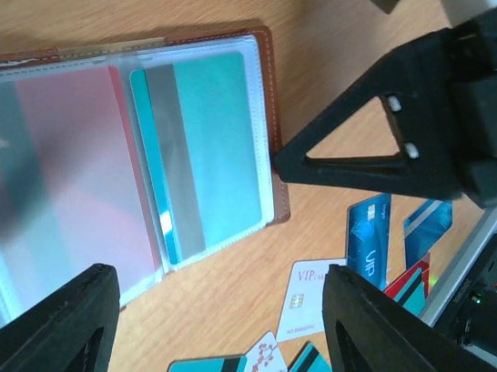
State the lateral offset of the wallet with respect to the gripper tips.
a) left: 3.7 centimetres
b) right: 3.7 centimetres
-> a
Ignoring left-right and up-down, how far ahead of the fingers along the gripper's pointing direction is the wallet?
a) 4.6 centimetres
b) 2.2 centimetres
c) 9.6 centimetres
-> a
